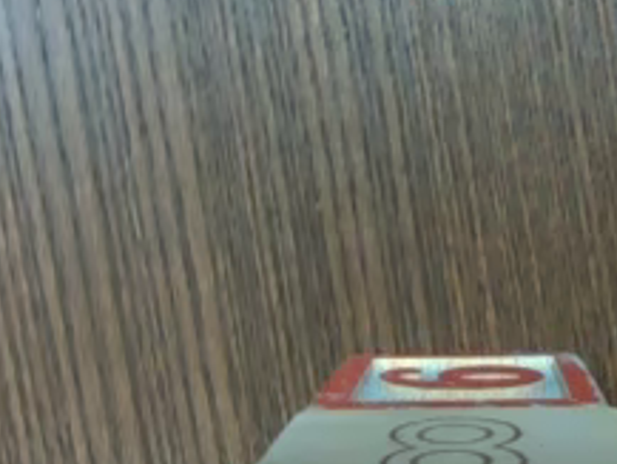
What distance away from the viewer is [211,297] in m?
0.123

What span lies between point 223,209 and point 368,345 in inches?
1.00

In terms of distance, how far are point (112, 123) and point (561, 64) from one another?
0.190 ft

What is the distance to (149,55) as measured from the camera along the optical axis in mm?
123

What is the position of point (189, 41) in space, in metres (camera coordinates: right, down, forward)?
(-0.015, -0.024, 0.122)

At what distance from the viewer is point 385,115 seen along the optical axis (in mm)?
118

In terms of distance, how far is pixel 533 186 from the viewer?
0.116 m

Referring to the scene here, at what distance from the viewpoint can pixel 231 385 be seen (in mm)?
124

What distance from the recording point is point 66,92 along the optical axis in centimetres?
12.5

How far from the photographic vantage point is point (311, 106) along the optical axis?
120mm

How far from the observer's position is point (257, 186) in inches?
4.79

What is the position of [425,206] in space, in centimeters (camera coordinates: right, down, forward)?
(1.5, -0.3, 11.8)

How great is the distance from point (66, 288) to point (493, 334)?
0.055m

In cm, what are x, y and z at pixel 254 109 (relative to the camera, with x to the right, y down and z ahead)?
(-0.6, -1.6, 12.1)

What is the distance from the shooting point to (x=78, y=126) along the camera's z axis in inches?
4.93

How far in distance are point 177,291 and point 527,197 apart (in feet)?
0.152

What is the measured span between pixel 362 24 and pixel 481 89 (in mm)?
17

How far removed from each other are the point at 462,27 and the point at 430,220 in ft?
0.082
